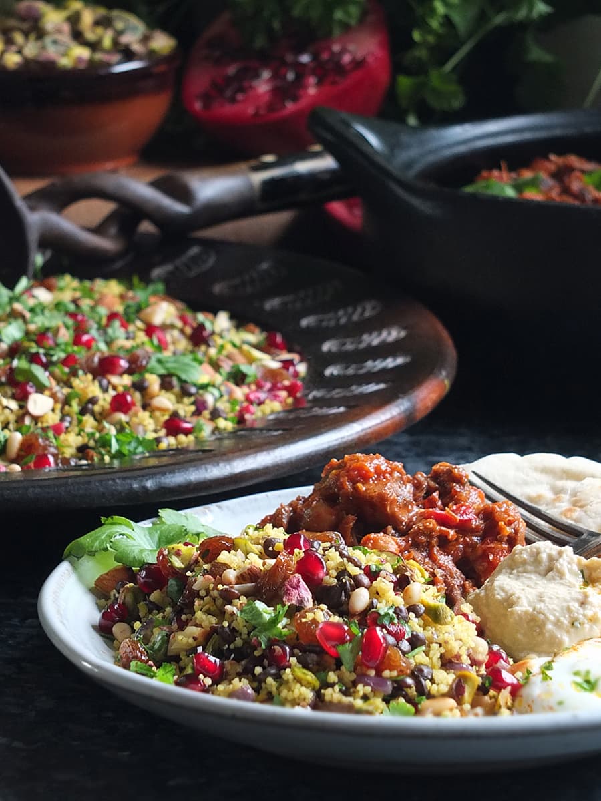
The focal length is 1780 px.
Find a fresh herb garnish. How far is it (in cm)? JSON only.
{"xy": [129, 541], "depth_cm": 61.3}
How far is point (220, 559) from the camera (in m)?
0.577
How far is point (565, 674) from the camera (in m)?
0.541
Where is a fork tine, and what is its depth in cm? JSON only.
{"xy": [526, 512], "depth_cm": 65.4}
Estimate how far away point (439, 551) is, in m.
0.621
